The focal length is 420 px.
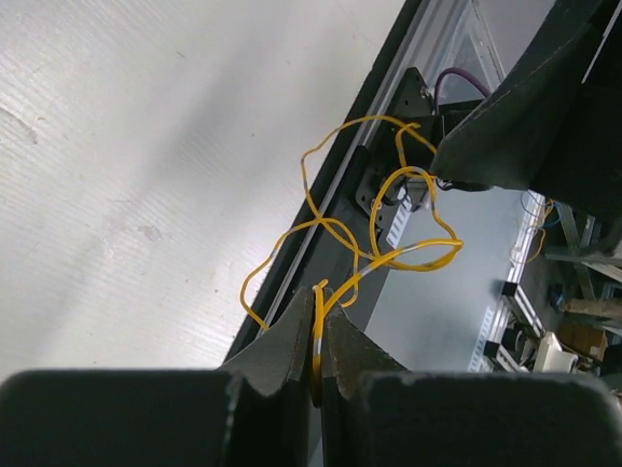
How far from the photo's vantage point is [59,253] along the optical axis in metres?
0.269

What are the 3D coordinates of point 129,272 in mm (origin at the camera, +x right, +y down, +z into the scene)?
(-129, 28, 302)

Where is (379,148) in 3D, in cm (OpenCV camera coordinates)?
(7.9, -9.7, 48.3)

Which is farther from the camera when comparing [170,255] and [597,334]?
[597,334]

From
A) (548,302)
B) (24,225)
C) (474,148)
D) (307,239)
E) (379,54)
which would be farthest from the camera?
(548,302)

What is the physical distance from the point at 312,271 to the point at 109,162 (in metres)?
0.216

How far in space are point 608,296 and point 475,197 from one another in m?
4.545

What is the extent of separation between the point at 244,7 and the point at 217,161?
0.423 ft

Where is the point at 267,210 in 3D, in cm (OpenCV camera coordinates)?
(-3.9, -2.0, 38.7)

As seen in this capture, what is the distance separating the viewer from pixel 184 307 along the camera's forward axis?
0.335 m

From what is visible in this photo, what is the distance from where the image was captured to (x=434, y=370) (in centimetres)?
64.4

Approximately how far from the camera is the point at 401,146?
0.483m

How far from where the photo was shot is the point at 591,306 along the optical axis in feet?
13.809

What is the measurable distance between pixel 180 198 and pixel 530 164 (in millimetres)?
241

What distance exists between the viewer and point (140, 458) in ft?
0.096

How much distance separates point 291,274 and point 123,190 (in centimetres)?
18.1

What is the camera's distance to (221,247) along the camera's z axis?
355 millimetres

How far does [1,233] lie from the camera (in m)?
0.247

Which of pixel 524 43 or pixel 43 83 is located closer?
pixel 43 83

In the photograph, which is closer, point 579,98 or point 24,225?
point 579,98

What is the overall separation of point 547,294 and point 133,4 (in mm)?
4641

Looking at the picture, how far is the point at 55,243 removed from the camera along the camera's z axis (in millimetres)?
267

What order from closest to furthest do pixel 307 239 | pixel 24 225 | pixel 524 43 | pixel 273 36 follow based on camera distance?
1. pixel 24 225
2. pixel 273 36
3. pixel 307 239
4. pixel 524 43
